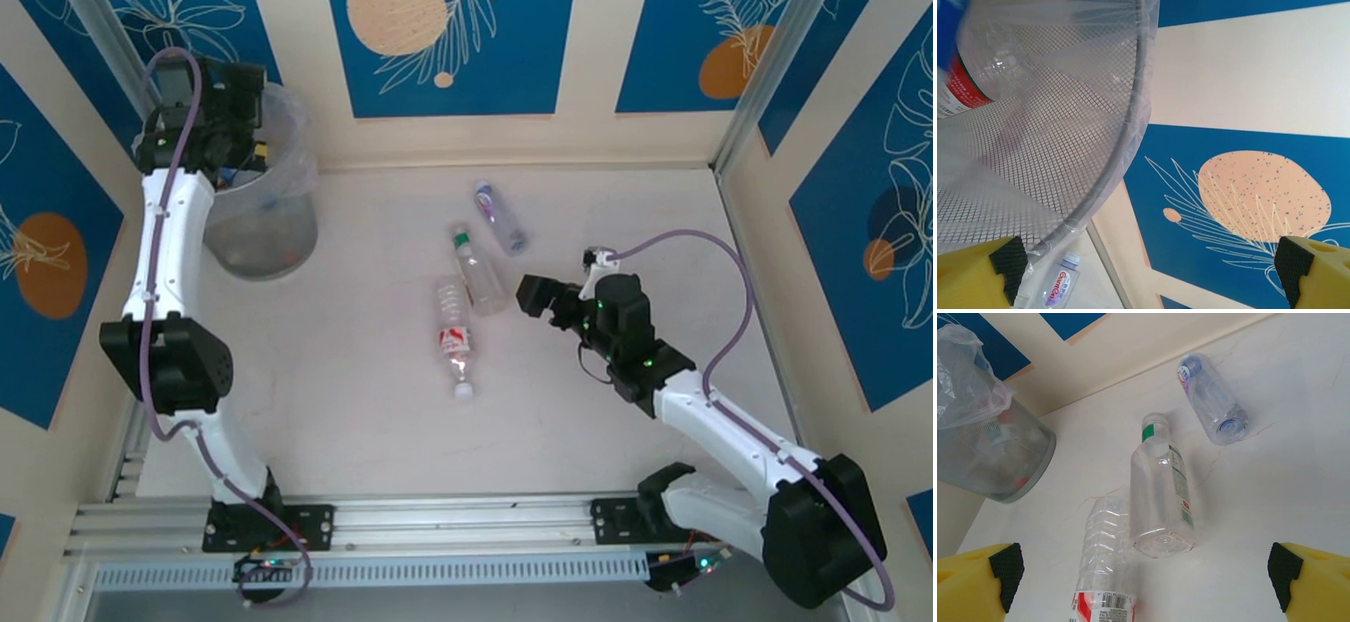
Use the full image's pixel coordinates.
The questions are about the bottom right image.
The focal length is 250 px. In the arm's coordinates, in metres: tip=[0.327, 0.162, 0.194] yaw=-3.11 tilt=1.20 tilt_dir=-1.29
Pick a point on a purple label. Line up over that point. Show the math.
Purple label: pixel (1183, 374)
Going straight down, the gripper lands at: (1260, 617)
Offset right in the image ≈ -0.013 m
Offset up in the image ≈ 0.305 m
Image right, in the arm's axes = (cos(yaw), sin(yaw)) = (cos(-3.11), sin(-3.11)) = (-1.000, -0.032)
Image up, in the arm's axes = (-sin(yaw), cos(yaw)) = (0.032, -1.000)
Move = offset right × image right + offset up × image up = -0.013 × (-1.000, -0.032) + 0.305 × (0.032, -1.000) = (0.023, -0.305) m
Goal = tip + move = (0.327, 0.162) + (0.023, -0.305) = (0.350, -0.143) m
Distance to move = √(0.023² + (-0.305)²) = 0.306 m
Lined up before the move (within 0.02 m)? 0.306 ≥ 0.02, so no
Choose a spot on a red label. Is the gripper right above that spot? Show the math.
Red label: pixel (1085, 607)
Going straight down, the gripper lands at: (1260, 617)
Offset right in the image ≈ -0.145 m
Offset up in the image ≈ 0.010 m
Image right, in the arm's axes = (cos(yaw), sin(yaw)) = (cos(-3.11), sin(-3.11)) = (-1.000, -0.032)
Image up, in the arm's axes = (-sin(yaw), cos(yaw)) = (0.032, -1.000)
Move = offset right × image right + offset up × image up = -0.145 × (-1.000, -0.032) + 0.010 × (0.032, -1.000) = (0.145, -0.005) m
Goal = tip + move = (0.327, 0.162) + (0.145, -0.005) = (0.472, 0.157) m
Distance to move = √(0.145² + (-0.005)²) = 0.145 m
Lined up (within 0.02 m)? 0.145 ≥ 0.02, so no
